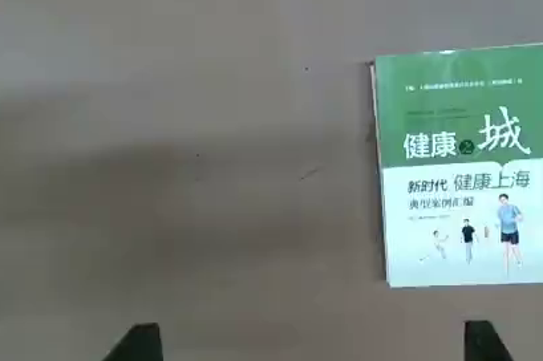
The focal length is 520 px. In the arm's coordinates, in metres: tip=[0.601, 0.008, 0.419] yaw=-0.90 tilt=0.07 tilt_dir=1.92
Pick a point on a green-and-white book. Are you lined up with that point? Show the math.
Green-and-white book: at (467, 165)
Where the gripper would land: (363, 158)
Error right in the picture ≈ 0.107 m
Error up in the picture ≈ -0.002 m
Picture right, in the arm's axes = (cos(yaw), sin(yaw)) = (cos(-0.90), sin(-0.90)) = (0.622, -0.783)
Picture up, in the arm's axes = (-sin(yaw), cos(yaw)) = (0.783, 0.622)
Move = error right · picture right + error up · picture up = 0.107 · (0.622, -0.783) + (-0.002) · (0.783, 0.622) = (0.065, -0.085) m
Goal = tip + move = (0.601, 0.008) + (0.065, -0.085) = (0.666, -0.077) m
Length of the move = √(0.065² + (-0.085)²) = 0.107 m
Lined up (within 0.02 m)? 0.107 ≥ 0.02, so no
